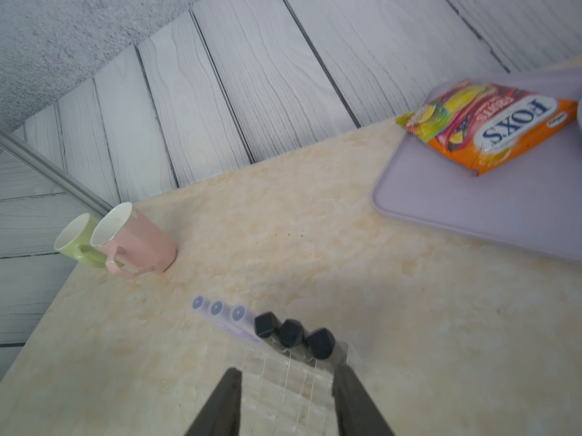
Depth reading at the surface at x=218, y=29 in mm?
405

Depth to the surface at x=345, y=65, please. I need it in mm.
403

As seen in the photo, which lies farther from the camera: the surface at x=198, y=115 or the surface at x=411, y=287?
surface at x=198, y=115

